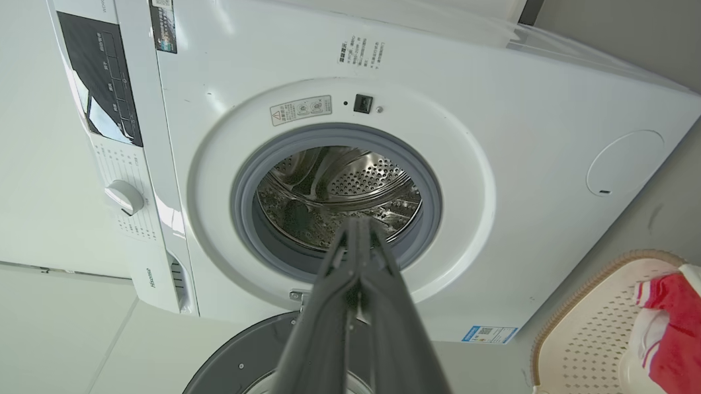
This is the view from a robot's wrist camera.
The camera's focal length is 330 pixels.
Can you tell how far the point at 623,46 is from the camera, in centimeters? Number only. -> 60.2
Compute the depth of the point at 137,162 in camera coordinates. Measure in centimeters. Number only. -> 46.6
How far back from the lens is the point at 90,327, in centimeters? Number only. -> 119.1
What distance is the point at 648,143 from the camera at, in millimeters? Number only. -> 450
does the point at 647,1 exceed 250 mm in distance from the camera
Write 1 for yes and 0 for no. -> 1
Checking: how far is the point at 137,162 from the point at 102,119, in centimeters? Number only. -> 6.9
